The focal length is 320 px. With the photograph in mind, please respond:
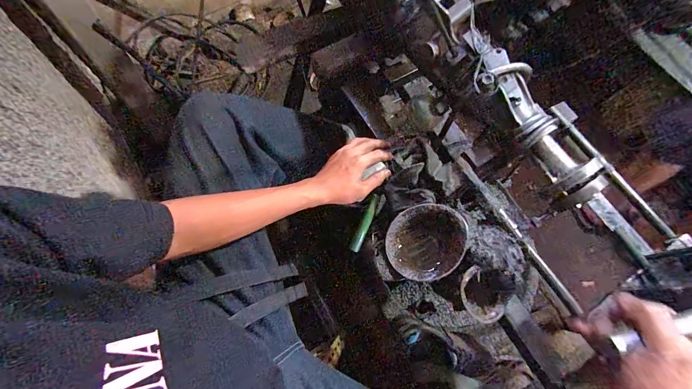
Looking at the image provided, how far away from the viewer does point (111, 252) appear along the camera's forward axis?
0.314 metres

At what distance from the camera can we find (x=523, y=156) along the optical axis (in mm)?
497

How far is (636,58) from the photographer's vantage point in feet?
3.936

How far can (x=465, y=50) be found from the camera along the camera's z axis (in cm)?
49.7

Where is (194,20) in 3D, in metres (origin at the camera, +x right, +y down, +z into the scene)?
(-0.647, -0.744, 1.363)

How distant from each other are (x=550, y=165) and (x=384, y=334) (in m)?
0.549

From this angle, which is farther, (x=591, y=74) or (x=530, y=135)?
(x=591, y=74)

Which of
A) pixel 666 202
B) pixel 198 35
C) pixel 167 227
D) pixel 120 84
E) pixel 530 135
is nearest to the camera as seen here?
pixel 167 227

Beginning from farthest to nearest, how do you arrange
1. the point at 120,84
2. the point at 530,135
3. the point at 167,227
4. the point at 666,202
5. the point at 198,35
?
the point at 198,35, the point at 120,84, the point at 666,202, the point at 530,135, the point at 167,227

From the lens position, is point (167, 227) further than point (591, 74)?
No

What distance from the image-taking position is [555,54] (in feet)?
4.543

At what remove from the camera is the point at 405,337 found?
0.772 meters

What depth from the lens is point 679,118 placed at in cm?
102.8

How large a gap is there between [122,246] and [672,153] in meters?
1.489

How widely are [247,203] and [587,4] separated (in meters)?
1.579

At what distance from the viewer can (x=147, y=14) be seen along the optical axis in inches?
51.19

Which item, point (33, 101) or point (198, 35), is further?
point (198, 35)

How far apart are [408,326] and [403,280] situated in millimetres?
217

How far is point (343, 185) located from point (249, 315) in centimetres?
23.7

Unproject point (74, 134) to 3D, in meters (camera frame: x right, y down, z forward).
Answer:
(-0.764, -0.168, 0.896)

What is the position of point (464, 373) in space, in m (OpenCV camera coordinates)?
(0.258, 0.389, 0.690)

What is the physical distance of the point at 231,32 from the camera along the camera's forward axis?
1414 mm

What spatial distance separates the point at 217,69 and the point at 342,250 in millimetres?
1094
